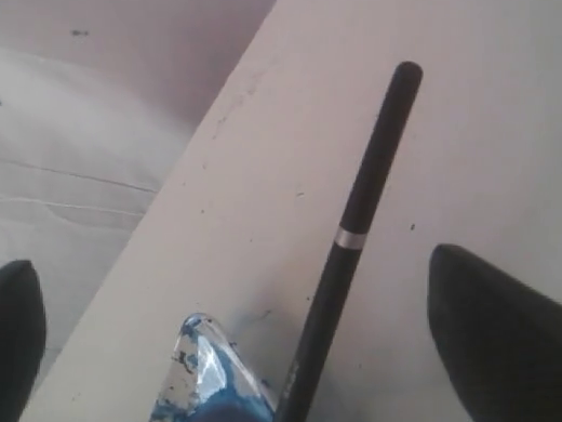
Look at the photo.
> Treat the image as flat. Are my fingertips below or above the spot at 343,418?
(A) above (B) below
A
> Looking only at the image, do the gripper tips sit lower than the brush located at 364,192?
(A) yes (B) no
A
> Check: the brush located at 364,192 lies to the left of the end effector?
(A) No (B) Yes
A
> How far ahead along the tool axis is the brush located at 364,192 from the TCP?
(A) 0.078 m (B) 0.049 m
B
